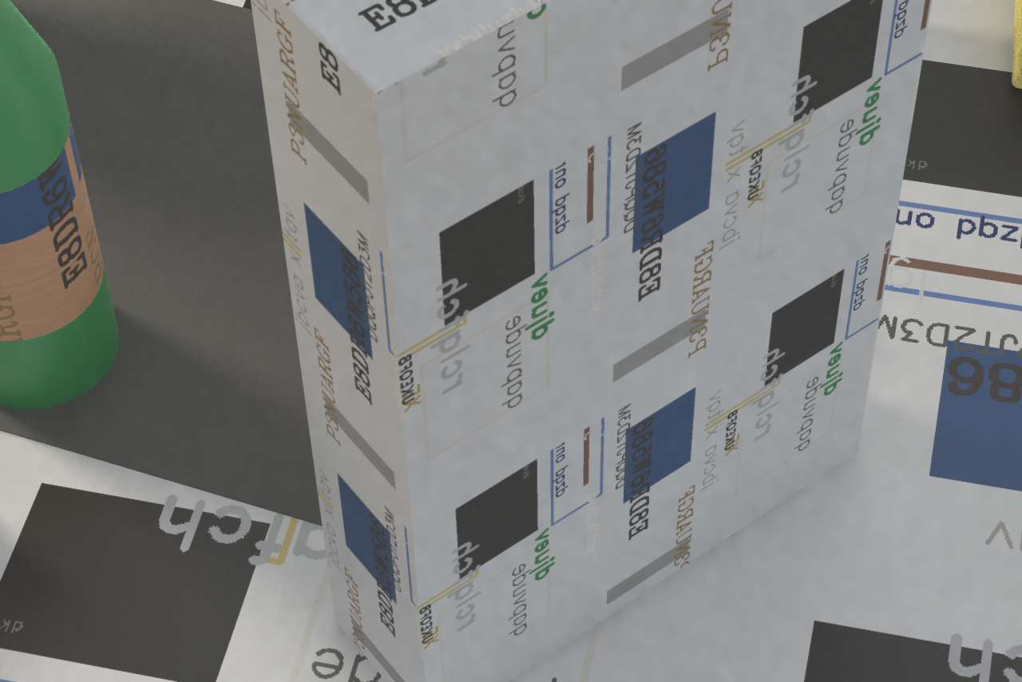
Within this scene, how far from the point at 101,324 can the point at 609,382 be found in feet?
0.780

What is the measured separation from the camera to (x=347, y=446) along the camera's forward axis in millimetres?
706

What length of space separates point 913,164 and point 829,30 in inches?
11.53

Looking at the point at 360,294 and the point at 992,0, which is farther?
the point at 992,0

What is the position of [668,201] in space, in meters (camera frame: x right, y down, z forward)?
(0.044, -0.039, 0.666)

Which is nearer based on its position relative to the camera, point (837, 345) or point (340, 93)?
point (340, 93)

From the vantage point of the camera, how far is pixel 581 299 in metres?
0.671

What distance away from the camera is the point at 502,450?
697mm

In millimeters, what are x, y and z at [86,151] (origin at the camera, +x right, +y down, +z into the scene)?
(-170, -76, 956)

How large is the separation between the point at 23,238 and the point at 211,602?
5.51 inches

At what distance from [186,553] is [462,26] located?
1.057 feet

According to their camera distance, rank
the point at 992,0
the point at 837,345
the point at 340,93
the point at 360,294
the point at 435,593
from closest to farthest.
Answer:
1. the point at 340,93
2. the point at 360,294
3. the point at 435,593
4. the point at 837,345
5. the point at 992,0

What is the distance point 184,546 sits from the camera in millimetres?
836

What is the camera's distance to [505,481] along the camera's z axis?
711 millimetres

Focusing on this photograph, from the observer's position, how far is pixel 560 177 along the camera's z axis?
0.625m

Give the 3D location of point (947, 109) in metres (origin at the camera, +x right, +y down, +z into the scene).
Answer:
(0.176, -0.093, 0.964)

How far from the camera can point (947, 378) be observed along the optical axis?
0.878m

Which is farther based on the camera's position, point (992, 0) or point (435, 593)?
point (992, 0)

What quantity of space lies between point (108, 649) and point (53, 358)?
112 mm

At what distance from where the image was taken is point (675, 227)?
67.8 centimetres

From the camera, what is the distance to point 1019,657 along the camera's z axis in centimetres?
80.2

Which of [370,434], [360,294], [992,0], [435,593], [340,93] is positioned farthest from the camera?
[992,0]

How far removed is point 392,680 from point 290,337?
0.159 meters
